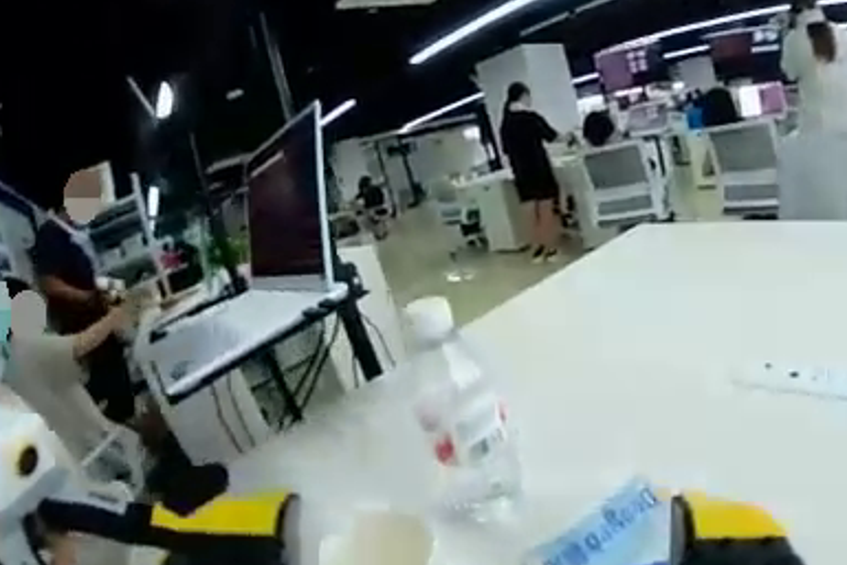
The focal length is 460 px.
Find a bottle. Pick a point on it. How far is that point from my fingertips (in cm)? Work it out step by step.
Where the fingertips would meet: at (518, 484), depth ≈ 12.8 cm
Bottle: at (463, 416), depth ≈ 29.6 cm
Forward = object depth − fingertip depth = 29.6 − 12.8 = 16.8 cm
Right of the fingertips ≈ -2.3 cm
Down from the fingertips ≈ 2.3 cm
Straight-line distance = √(forward² + right² + down²) = √(16.8² + (-2.3)² + 2.3²) = 17.1 cm
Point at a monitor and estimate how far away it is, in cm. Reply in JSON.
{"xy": [291, 247], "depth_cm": 62.3}
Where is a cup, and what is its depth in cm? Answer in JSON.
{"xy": [379, 563], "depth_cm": 22.9}
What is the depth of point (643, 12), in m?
4.485
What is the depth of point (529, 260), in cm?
403.0
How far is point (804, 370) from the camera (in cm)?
36.9
